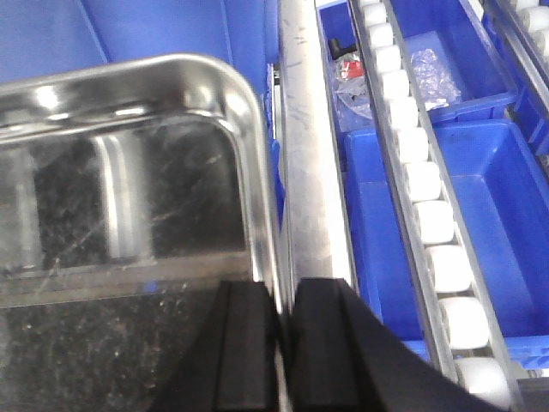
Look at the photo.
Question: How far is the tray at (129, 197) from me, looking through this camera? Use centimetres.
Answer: 21.9 centimetres

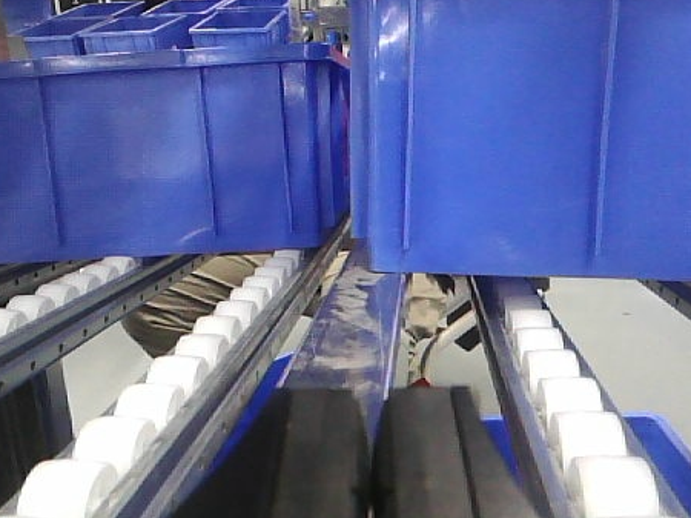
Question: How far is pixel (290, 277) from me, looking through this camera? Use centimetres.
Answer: 58.2 centimetres

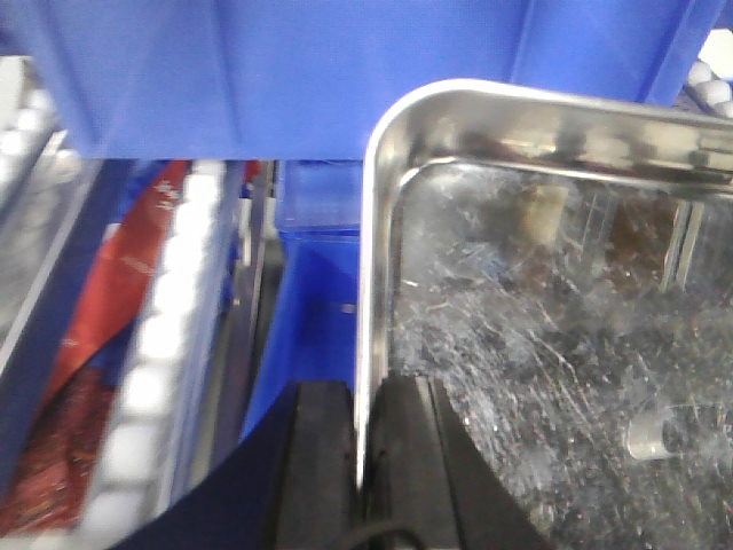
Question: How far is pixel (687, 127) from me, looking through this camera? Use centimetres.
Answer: 20.5 centimetres

